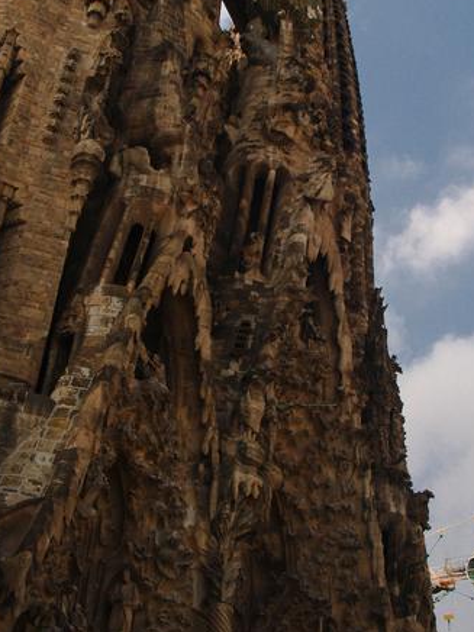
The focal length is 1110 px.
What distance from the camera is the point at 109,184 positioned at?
60.4ft

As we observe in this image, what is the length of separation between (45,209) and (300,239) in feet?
26.7

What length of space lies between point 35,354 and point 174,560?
11.5 feet

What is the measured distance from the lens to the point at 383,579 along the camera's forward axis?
23.4 m

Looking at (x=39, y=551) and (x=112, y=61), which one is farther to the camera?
(x=112, y=61)

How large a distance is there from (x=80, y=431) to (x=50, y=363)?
2060mm

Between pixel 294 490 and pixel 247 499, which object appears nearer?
pixel 247 499

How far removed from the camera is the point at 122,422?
1510cm

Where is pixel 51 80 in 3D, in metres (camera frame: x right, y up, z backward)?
(-3.21, 4.07, -19.08)

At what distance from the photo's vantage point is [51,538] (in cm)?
1272

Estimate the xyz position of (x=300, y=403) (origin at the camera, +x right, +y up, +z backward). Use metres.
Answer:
(1.27, -1.74, -22.07)

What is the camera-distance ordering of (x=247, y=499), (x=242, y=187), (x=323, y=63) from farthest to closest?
(x=323, y=63) > (x=242, y=187) > (x=247, y=499)

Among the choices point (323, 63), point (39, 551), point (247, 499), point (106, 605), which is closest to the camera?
point (39, 551)

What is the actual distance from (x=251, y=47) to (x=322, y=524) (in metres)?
14.6

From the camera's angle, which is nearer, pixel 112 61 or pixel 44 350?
pixel 44 350

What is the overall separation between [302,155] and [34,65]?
942cm

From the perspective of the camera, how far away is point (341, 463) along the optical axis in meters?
23.0

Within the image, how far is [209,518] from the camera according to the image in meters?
17.4

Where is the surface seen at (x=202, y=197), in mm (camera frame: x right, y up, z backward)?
(-604, 2058, -19232)

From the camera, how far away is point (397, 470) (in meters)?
28.0

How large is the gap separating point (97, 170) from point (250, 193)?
26.7 ft

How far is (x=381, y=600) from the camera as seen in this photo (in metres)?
22.7

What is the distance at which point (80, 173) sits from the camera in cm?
1764
